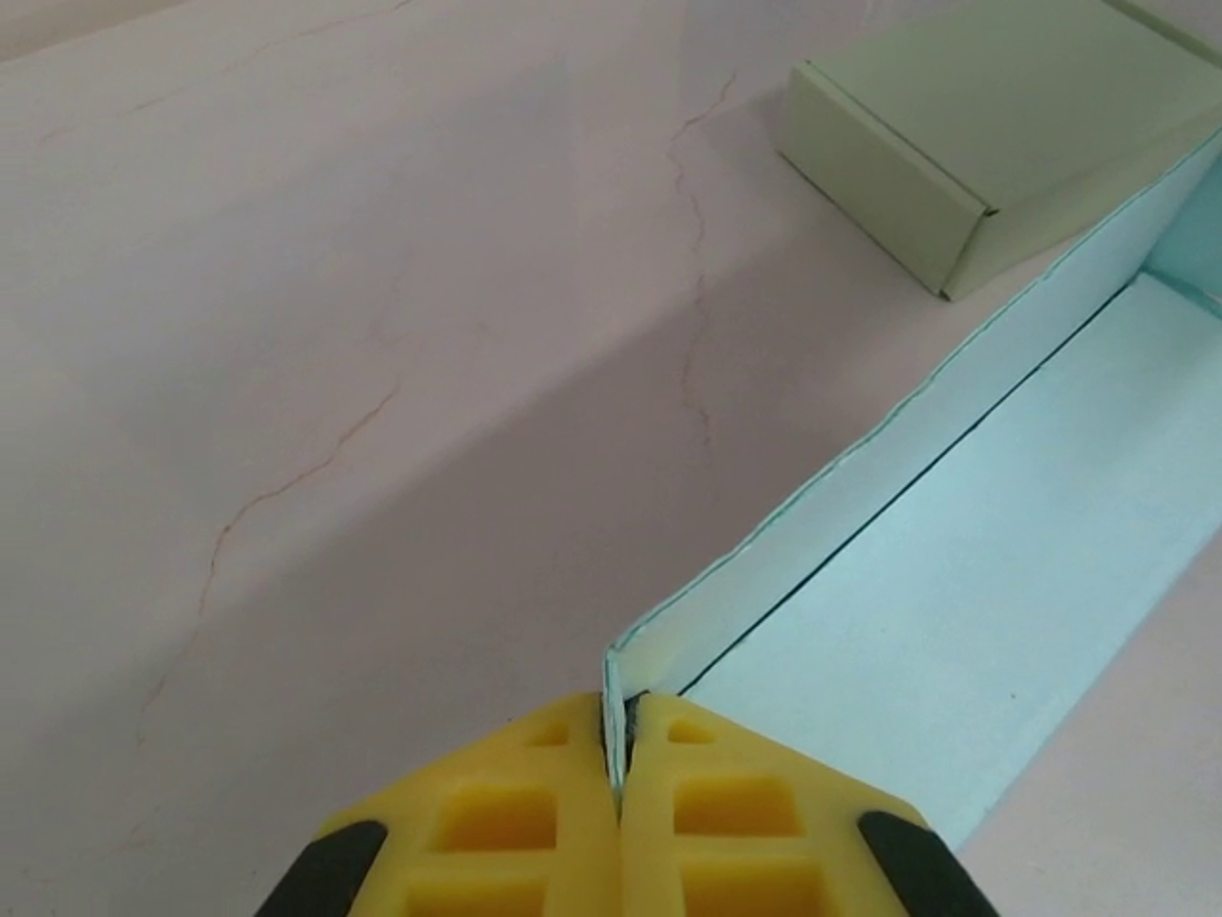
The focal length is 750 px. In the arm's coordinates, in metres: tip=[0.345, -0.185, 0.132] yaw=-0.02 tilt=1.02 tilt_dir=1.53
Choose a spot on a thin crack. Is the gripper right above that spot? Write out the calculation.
Thin crack: at (350, 434)
Where the gripper would land: (614, 839)
Gap right in the picture ≈ -0.087 m
Gap up in the picture ≈ 0.121 m
Picture right, in the arm's axes = (cos(yaw), sin(yaw)) = (cos(-0.02), sin(-0.02)) = (1.000, -0.020)
Picture up, in the arm's axes = (-sin(yaw), cos(yaw)) = (0.020, 1.000)
Move = gap right × picture right + gap up × picture up = -0.087 × (1.000, -0.020) + 0.121 × (0.020, 1.000) = (-0.085, 0.123) m
Target = tip + move = (0.345, -0.185) + (-0.085, 0.123) = (0.260, -0.062) m
Length of the move = √((-0.085)² + 0.123²) = 0.150 m
Lined up (within 0.02 m)? 0.150 ≥ 0.02, so no
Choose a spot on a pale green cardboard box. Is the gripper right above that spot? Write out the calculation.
Pale green cardboard box: at (982, 128)
Where the gripper would land: (614, 839)
Gap right in the picture ≈ 0.136 m
Gap up in the picture ≈ 0.227 m
Picture right, in the arm's axes = (cos(yaw), sin(yaw)) = (cos(-0.02), sin(-0.02)) = (1.000, -0.020)
Picture up, in the arm's axes = (-sin(yaw), cos(yaw)) = (0.020, 1.000)
Move = gap right × picture right + gap up × picture up = 0.136 × (1.000, -0.020) + 0.227 × (0.020, 1.000) = (0.141, 0.224) m
Target = tip + move = (0.345, -0.185) + (0.141, 0.224) = (0.486, 0.039) m
Length of the move = √(0.141² + 0.224²) = 0.265 m
Lined up (within 0.02 m)? 0.265 ≥ 0.02, so no
